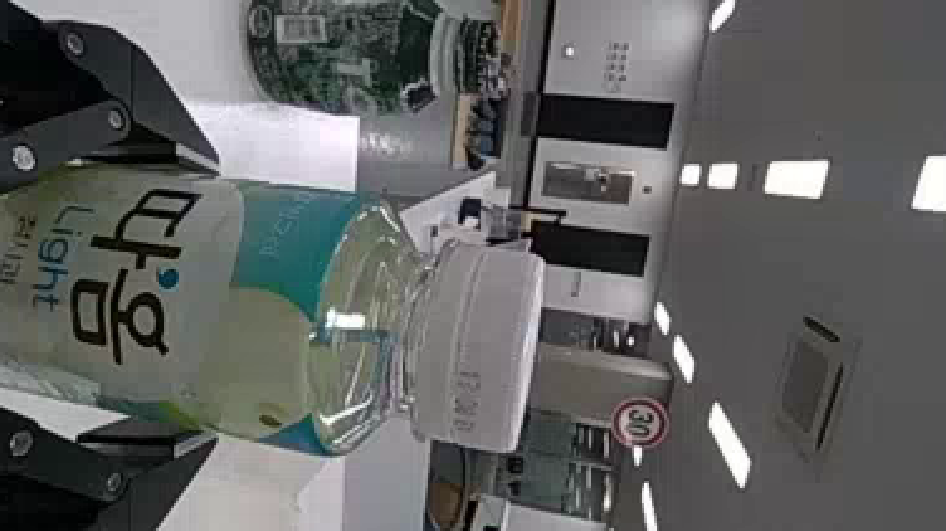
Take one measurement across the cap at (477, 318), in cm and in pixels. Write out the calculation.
Actual size ~ 3.9 cm
Endpoints: (462, 443), (487, 244)
Apparent size = sqrt((487 - 462)**2 + (443 - 244)**2) = 201 px
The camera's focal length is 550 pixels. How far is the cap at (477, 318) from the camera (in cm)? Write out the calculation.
Distance from the camera = focal length * actual size / apparent size = 550 * 3.9 / 201 = 10.7 cm
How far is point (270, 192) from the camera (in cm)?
10.7
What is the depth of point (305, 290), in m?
0.092
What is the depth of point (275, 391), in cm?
9.5
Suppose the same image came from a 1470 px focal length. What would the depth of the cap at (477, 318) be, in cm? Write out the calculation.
Distance from the camera = focal length * actual size / apparent size = 1470 * 3.9 / 201 = 28.5 cm
